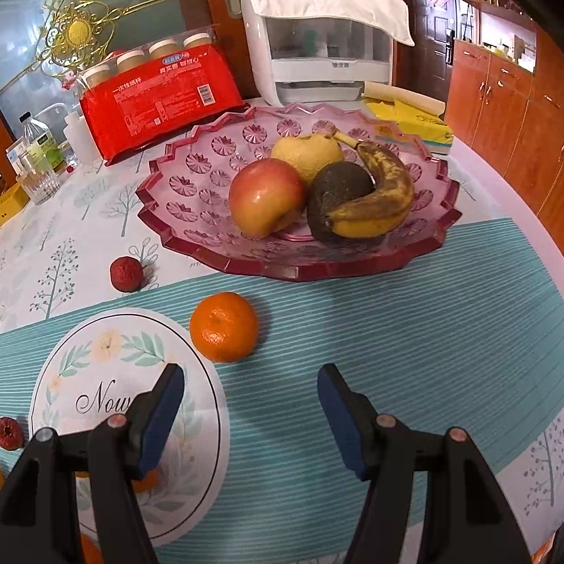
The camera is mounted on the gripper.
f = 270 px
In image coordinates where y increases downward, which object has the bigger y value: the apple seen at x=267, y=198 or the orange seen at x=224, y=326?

the orange

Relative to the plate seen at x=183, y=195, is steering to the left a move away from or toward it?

toward

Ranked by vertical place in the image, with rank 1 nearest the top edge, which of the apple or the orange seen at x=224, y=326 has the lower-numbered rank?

the apple

